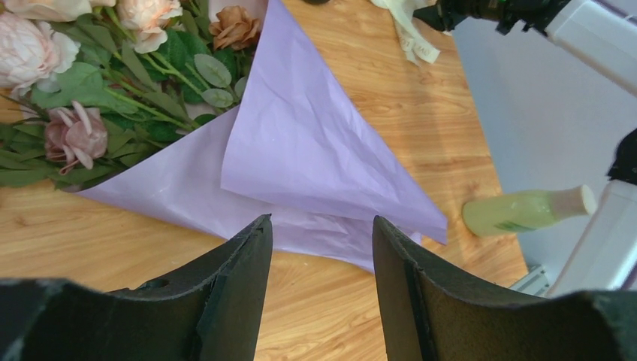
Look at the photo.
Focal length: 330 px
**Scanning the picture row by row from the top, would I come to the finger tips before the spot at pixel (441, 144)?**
No.

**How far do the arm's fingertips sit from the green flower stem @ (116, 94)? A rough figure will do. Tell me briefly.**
23 cm, roughly.

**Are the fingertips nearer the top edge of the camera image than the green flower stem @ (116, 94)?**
No.

